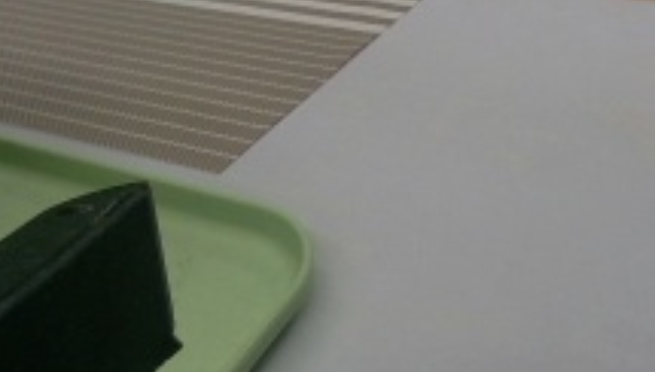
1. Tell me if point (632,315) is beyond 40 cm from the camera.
No
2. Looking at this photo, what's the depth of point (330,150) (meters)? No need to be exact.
Approx. 0.29 m
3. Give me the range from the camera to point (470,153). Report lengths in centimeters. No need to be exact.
Approx. 28 cm
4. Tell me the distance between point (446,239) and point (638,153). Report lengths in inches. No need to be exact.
Approx. 4 in
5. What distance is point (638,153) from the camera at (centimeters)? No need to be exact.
Approx. 26 cm
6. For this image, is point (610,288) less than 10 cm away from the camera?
No
